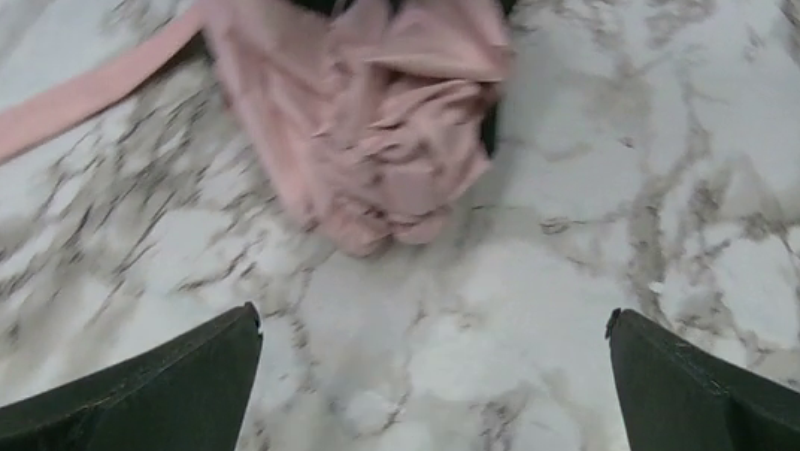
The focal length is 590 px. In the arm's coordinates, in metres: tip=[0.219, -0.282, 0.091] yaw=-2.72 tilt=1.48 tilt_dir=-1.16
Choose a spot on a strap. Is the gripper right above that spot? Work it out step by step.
Strap: at (8, 133)
Going straight down, the gripper lands at: (427, 423)
Error right in the picture ≈ -0.197 m
Error up in the picture ≈ 0.128 m
Picture right, in the arm's axes = (cos(yaw), sin(yaw)) = (cos(-2.72), sin(-2.72)) = (-0.912, -0.409)
Picture up, in the arm's axes = (-sin(yaw), cos(yaw)) = (0.409, -0.912)
Move = error right * picture right + error up * picture up = -0.197 * (-0.912, -0.409) + 0.128 * (0.409, -0.912) = (0.232, -0.036) m
New position = tip + move = (0.219, -0.282) + (0.232, -0.036) = (0.451, -0.318) m
Distance to move = sqrt(0.232^2 + (-0.036)^2) = 0.235 m
Lined up (within 0.02 m)? 0.235 >= 0.02, so no
